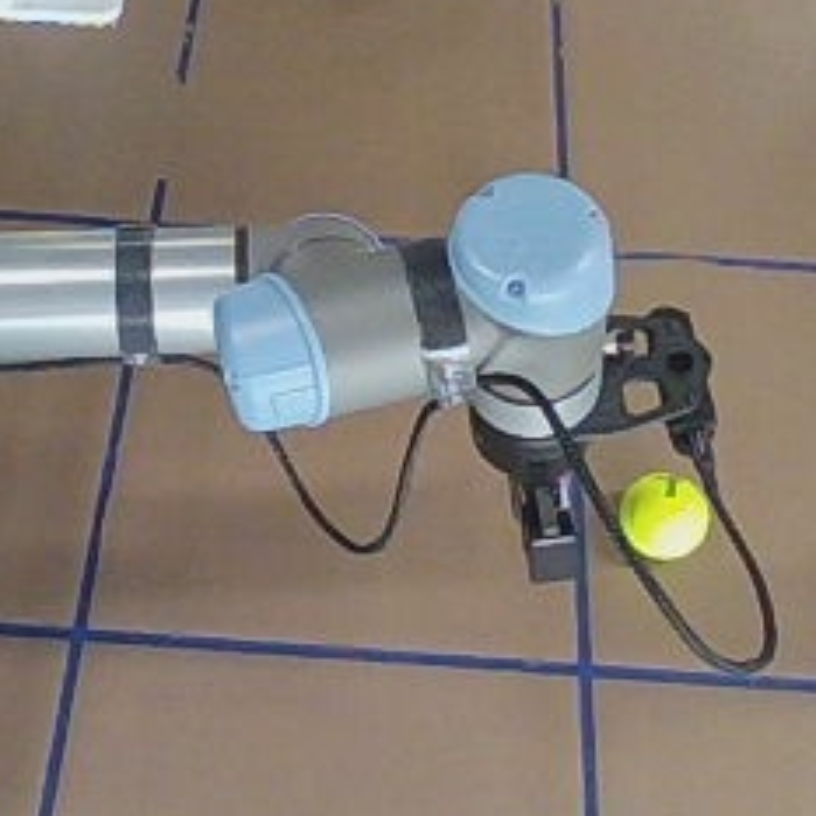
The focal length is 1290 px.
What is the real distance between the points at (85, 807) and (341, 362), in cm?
51.9
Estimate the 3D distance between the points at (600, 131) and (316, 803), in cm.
71.2
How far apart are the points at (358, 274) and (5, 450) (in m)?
0.594
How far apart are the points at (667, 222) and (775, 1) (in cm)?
35.1
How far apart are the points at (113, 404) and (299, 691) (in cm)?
30.2
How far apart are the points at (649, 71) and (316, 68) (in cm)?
35.3
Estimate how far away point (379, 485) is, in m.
1.093
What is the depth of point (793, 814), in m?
0.945
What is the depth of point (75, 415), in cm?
113.5
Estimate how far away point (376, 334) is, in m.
0.607
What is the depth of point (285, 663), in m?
1.006
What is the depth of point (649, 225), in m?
1.253
